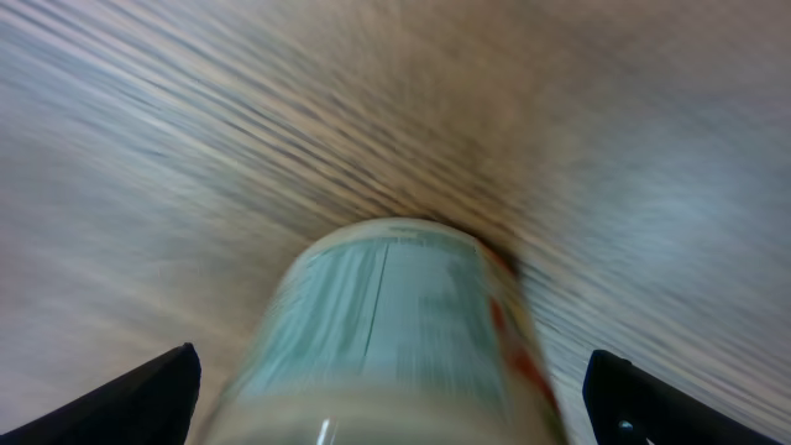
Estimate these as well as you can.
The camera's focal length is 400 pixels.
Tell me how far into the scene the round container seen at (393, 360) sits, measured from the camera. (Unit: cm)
6.7 cm
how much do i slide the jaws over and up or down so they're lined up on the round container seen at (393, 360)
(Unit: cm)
0.1 cm to the right / 2.2 cm up
